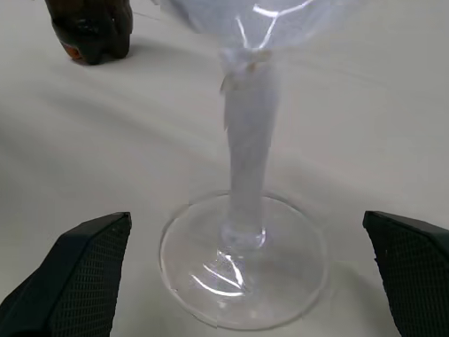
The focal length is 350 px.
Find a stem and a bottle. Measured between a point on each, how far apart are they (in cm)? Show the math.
Stem: pixel (251, 97), depth ≈ 7.8 cm
Bottle: pixel (89, 10), depth ≈ 28.6 cm
Offset across the image ≈ 16.3 cm
Depth offset = 28.6 − 7.8 = 20.8 cm
Total distance = √(offset across the image² + depth offset²) = √(16.3² + 20.8²) = 26.4 cm
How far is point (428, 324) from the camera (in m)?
0.072
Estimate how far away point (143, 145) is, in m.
0.219
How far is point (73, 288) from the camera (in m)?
0.064
